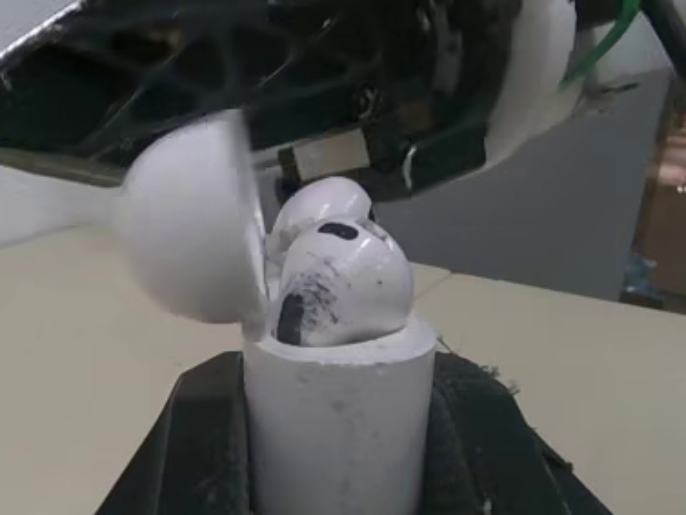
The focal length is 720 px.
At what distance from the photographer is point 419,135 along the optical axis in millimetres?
152

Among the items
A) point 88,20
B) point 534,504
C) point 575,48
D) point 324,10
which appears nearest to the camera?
point 534,504

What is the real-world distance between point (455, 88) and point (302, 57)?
39mm

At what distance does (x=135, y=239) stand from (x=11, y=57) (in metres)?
0.039

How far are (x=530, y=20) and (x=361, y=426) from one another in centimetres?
10.8

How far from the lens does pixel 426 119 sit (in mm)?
152

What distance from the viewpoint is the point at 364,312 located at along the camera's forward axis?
0.237ft

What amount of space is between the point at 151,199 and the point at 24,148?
3.5 cm

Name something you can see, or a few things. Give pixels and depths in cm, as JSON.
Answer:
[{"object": "white earbud case", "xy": [333, 423], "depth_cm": 7.0}]

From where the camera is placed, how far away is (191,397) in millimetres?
76

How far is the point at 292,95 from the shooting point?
12.9cm

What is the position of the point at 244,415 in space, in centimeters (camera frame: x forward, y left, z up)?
(7.6, 1.1, -1.7)

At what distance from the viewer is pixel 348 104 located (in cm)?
13.9

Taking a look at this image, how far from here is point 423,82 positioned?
0.149 metres

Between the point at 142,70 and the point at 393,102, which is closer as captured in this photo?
the point at 142,70

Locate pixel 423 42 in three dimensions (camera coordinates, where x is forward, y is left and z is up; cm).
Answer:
(14.5, -1.5, 4.2)

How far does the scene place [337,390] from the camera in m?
0.069

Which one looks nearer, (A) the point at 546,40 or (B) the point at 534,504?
(B) the point at 534,504
